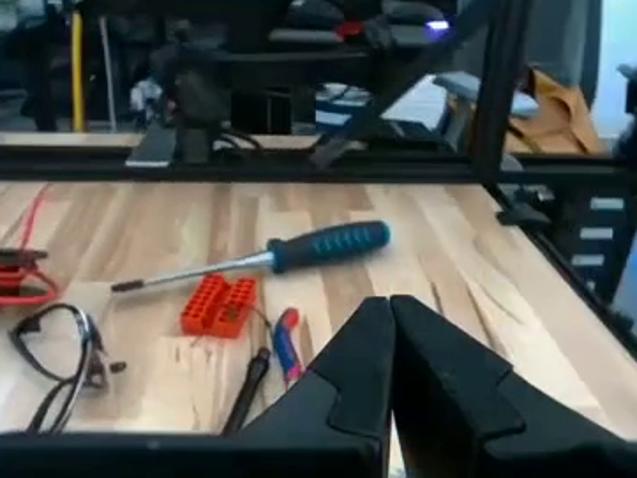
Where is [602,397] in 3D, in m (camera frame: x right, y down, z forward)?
(0.199, 0.111, 0.400)

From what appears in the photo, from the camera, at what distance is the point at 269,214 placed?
2.078 feet

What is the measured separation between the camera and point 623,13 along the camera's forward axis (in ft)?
8.360

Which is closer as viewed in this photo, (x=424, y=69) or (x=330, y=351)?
(x=330, y=351)

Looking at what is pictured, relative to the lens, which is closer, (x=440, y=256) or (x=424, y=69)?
(x=440, y=256)

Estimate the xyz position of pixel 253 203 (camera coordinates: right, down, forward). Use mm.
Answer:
(-75, -41, 660)

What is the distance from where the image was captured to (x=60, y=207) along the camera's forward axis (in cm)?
62.6

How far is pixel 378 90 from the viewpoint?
2.254 ft

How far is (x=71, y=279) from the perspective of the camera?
1.650ft

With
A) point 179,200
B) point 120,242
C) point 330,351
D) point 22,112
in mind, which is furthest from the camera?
point 22,112

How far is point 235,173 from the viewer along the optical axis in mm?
708

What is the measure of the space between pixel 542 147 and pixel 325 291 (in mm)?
1148

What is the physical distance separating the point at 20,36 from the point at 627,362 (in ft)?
6.577

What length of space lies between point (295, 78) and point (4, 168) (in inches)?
14.49

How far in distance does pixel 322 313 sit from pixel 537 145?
117.3cm

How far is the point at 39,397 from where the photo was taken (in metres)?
0.375

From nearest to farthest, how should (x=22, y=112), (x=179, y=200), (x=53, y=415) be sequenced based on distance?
(x=53, y=415) → (x=179, y=200) → (x=22, y=112)

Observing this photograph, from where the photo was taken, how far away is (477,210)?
671mm

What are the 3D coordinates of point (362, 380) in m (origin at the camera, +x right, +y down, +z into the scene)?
(0.005, 0.017, 0.071)

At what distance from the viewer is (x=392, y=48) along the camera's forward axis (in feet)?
2.356

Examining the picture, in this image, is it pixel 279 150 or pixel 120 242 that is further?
pixel 279 150

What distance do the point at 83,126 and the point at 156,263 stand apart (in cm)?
64.8

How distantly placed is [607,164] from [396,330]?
803 mm
